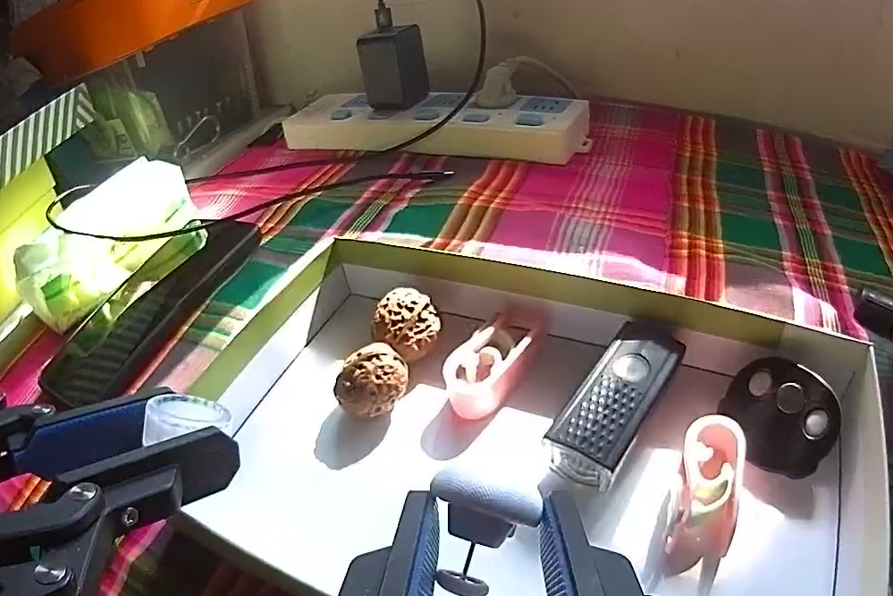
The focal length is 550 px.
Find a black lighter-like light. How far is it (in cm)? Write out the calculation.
Pixel: (613, 406)
Opposite edges: (581, 384), (644, 419)
Size in the image = √((644 − 581)² + (419 − 384)²) = 72 px
Real size ≈ 2.5 cm
Distance from the camera = focal length × real size / size in the image = 550 × 2.5 / 72 = 19.1 cm
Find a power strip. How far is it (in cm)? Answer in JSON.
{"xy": [495, 131], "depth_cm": 36.1}
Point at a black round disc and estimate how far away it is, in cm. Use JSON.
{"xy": [792, 415], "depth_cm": 17.5}
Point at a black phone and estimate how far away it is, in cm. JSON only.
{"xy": [148, 328], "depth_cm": 26.5}
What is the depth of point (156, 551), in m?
0.181
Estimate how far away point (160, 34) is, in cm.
35.1
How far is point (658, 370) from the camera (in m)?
0.191
